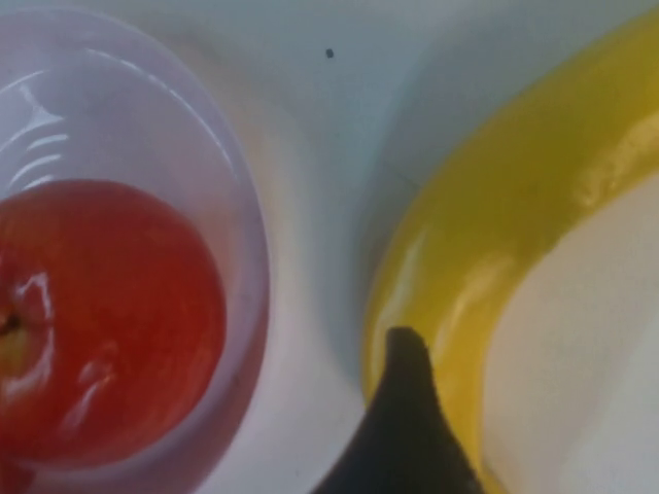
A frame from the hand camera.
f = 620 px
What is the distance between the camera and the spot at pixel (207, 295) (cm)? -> ~18.1 centimeters
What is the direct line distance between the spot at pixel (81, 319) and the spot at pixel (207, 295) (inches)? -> ~1.5 inches
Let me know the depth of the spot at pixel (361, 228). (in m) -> ~0.199 meters
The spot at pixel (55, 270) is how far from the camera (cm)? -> ~14.9 centimeters
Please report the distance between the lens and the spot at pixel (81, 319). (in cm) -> ~15.0 centimeters
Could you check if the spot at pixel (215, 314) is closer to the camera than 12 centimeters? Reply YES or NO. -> NO
